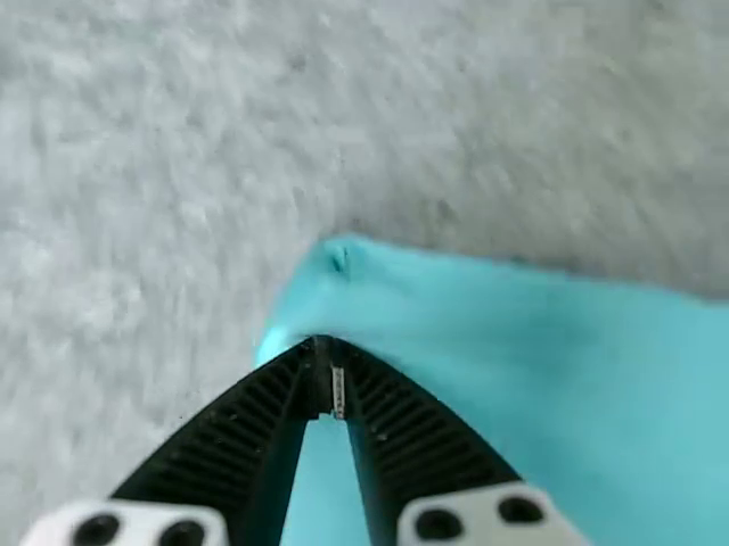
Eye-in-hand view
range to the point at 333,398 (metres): 0.119
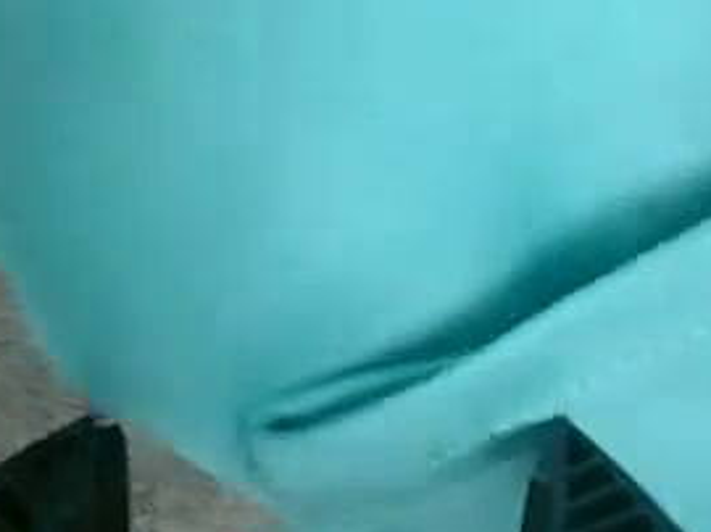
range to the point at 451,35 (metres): 0.125
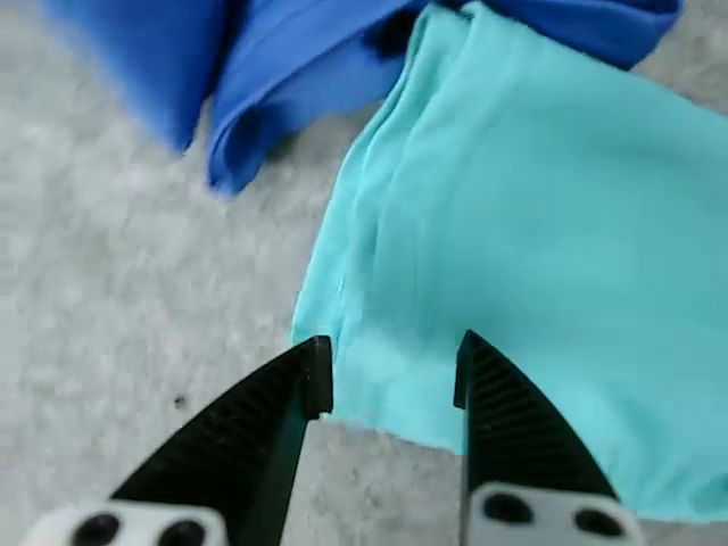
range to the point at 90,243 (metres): 0.163
